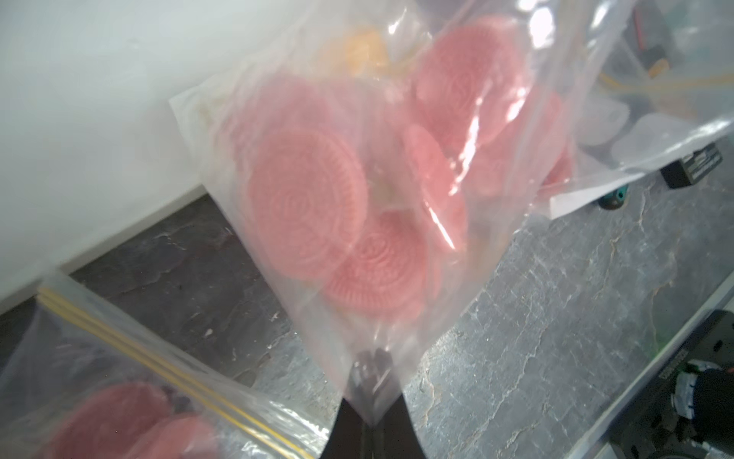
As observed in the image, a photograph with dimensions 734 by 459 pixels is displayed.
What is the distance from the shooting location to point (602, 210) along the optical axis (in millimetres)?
260

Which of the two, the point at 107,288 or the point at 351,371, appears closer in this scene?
the point at 351,371

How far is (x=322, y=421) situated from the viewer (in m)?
0.17

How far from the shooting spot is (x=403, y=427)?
0.204 ft

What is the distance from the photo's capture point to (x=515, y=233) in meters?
0.23

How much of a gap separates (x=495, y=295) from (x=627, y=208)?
0.19 metres

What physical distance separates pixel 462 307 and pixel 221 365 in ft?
0.57

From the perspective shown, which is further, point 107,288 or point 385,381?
point 107,288

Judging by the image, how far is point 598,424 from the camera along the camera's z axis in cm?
22.3

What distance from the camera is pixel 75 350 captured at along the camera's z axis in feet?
0.48

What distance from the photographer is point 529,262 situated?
0.753 feet

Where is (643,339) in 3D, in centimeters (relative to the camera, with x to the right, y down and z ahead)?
(26.4, 10.6, 24.8)

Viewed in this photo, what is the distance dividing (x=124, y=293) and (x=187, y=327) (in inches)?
1.63

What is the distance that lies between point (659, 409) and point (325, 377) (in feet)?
0.99

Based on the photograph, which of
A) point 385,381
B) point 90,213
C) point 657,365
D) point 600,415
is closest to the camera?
point 385,381

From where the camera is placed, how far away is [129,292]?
0.514 feet

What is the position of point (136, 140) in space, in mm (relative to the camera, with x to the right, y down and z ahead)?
(-151, -50, 165)
